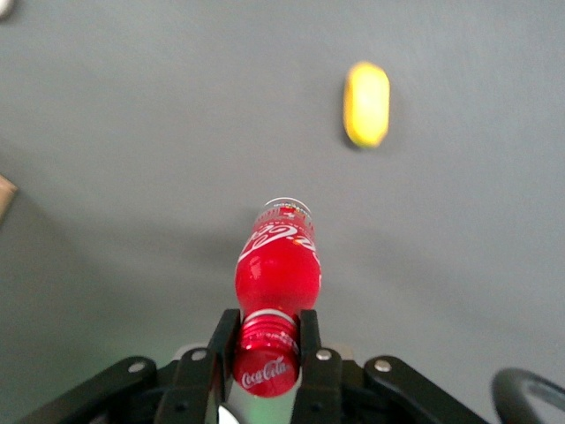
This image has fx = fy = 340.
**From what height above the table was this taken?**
41.0 cm

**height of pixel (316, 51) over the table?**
0.0 cm

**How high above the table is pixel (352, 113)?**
4.0 cm

